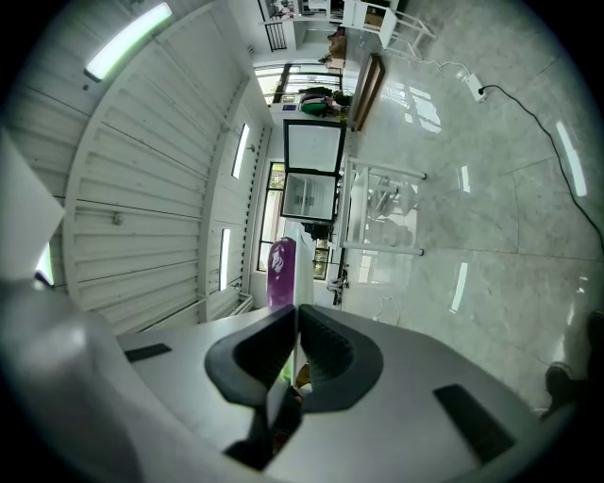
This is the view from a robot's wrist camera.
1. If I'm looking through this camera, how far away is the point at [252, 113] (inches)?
Roughly 115.4in from the viewpoint.
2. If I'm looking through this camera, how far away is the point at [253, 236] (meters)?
I'd estimate 3.993m.
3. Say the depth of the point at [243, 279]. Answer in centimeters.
Looks like 402.2cm.
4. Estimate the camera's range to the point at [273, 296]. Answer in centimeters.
Roughly 14.4cm.
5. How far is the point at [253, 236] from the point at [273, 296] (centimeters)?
Around 407.7cm.
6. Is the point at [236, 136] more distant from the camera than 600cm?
No
